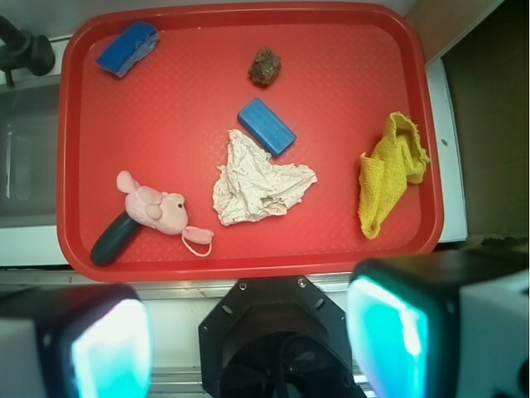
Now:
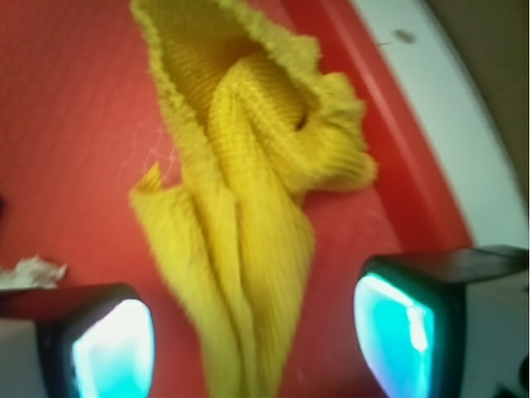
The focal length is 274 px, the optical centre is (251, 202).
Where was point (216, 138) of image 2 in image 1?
[395, 153]
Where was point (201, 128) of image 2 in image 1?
[389, 148]
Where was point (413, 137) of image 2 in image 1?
[436, 174]
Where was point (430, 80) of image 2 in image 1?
[447, 160]
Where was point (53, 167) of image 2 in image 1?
[319, 137]
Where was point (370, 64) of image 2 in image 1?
[432, 148]
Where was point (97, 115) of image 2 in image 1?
[339, 126]
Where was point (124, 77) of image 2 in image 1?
[352, 118]
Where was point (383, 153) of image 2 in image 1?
[425, 175]
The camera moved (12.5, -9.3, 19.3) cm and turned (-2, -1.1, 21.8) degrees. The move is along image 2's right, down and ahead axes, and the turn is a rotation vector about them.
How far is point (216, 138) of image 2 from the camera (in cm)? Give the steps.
Same point in image 1: (395, 153)
Lens distortion: small
With the camera's turn undone = (395, 153) rotated by (2, 1.1, -21.8) degrees = (372, 91)
Parallax in x = 372 - 216 = 156 px
Pixels from centre = 372 - 251 = 121 px
Depth = (focal length × move right - pixels from centre × move ahead) / parallax = (274 × 12.5 - 121 × 19.3) / 156 = (3425 - 2335.3) / 156 = 1089.7 / 156 = 7.0 cm
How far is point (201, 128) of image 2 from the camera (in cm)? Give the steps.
Same point in image 1: (389, 148)
Lens distortion: small
With the camera's turn undone = (389, 148) rotated by (2, 1.1, -21.8) degrees = (365, 88)
Parallax in x = 365 - 201 = 164 px
Pixels from centre = 365 - 251 = 114 px
Depth = (focal length × move right - pixels from centre × move ahead) / parallax = (274 × 12.5 - 114 × 19.3) / 164 = (3425 - 2200.2) / 164 = 1224.8 / 164 = 7.5 cm
